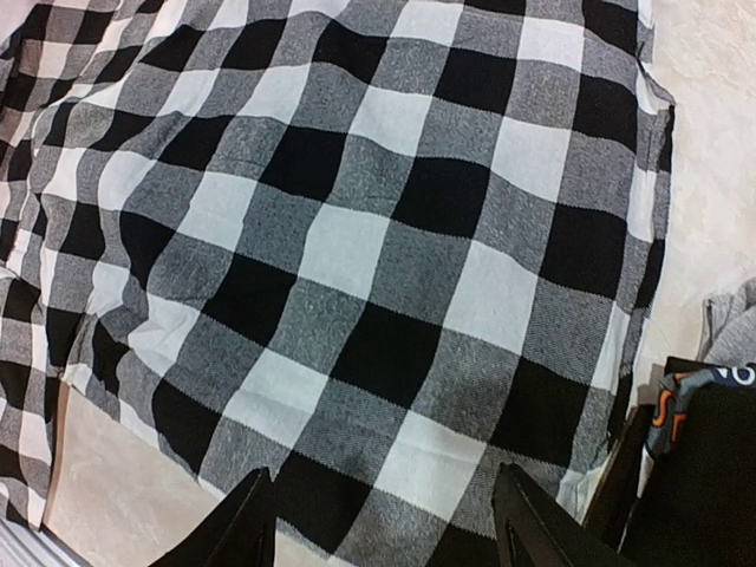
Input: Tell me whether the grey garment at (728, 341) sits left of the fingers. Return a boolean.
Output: False
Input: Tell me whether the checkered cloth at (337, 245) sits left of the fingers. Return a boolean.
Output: True
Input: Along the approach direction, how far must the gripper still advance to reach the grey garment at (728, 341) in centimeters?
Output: 5 centimeters
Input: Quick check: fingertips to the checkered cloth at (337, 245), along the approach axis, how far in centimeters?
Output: 12 centimeters
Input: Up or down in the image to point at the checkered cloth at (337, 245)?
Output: Up
